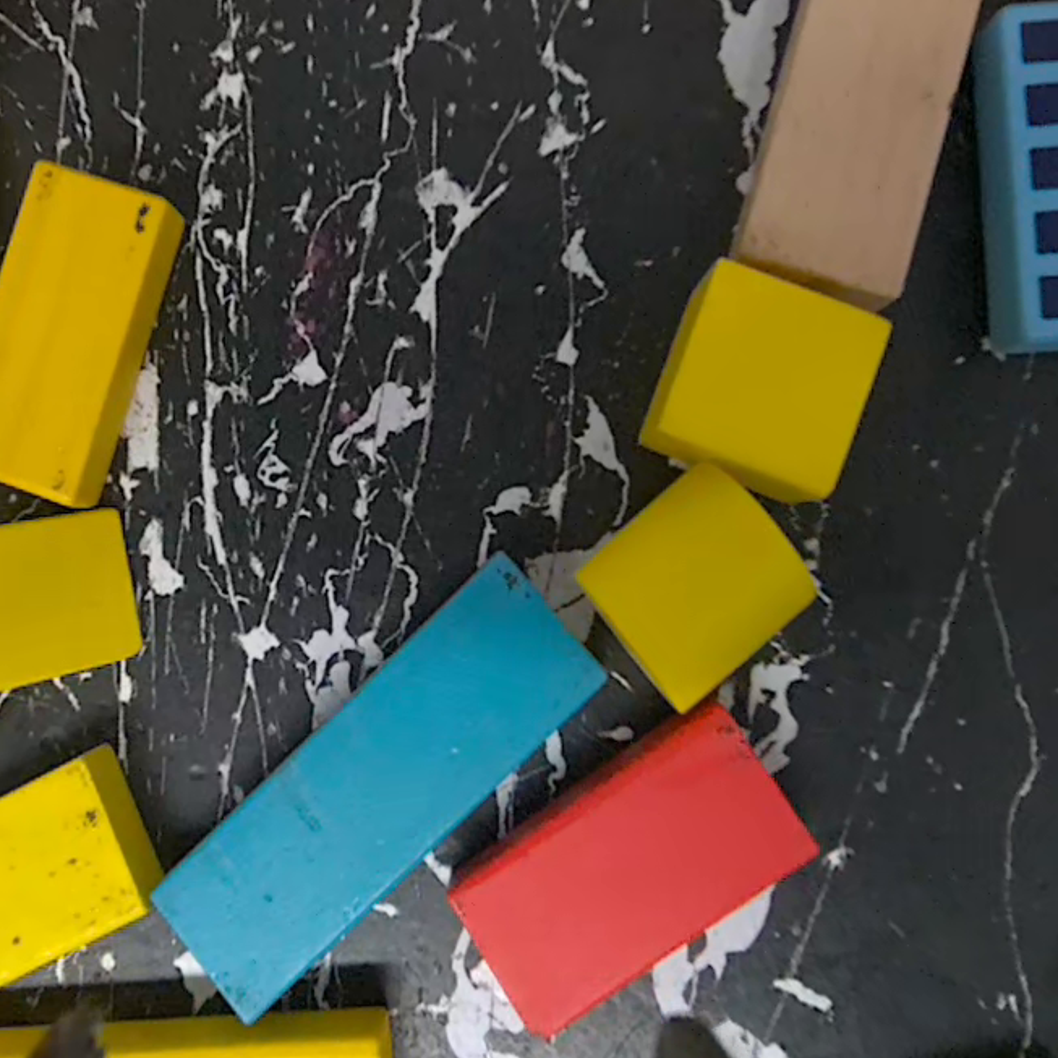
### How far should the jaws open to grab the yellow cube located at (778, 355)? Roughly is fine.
approximately 33 millimetres

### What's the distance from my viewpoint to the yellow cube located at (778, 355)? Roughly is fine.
approximately 182 millimetres

